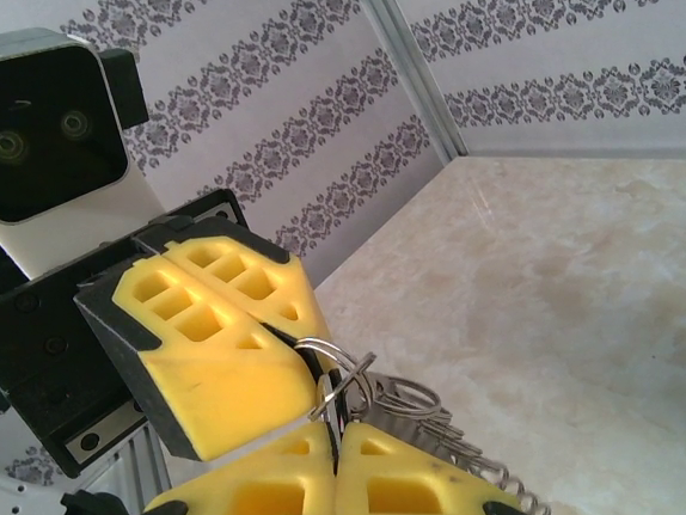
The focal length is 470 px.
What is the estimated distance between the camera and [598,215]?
0.56m

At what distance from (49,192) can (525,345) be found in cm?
44.2

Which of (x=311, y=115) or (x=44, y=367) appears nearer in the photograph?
(x=44, y=367)

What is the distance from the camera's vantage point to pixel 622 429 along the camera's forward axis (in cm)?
36.0

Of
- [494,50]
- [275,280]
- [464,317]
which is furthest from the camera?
[494,50]

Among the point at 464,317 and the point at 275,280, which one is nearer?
the point at 275,280

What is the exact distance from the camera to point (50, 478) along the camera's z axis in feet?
2.28

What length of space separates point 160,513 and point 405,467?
36 millimetres

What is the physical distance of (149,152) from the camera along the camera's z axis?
2.241 feet

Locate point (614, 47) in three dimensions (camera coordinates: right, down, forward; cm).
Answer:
(32.4, -25.1, 56.9)

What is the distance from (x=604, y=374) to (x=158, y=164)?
2.043 ft

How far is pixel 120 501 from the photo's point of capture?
0.45 meters

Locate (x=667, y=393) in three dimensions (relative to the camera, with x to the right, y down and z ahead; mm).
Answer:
(252, 106, 362)

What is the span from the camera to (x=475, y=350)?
50.1 cm

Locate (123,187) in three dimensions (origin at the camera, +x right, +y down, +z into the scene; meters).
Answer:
(-0.074, -0.024, 0.157)

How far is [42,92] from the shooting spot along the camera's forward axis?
0.12 m

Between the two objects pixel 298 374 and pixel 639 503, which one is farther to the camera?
pixel 639 503

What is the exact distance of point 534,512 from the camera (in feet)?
1.12

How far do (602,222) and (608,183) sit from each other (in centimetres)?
7.8

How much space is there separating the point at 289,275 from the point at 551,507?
32.9 cm

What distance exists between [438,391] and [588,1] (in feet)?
1.58

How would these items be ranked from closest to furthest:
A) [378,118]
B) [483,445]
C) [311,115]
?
[483,445] → [311,115] → [378,118]

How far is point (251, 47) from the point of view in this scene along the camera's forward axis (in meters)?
0.72
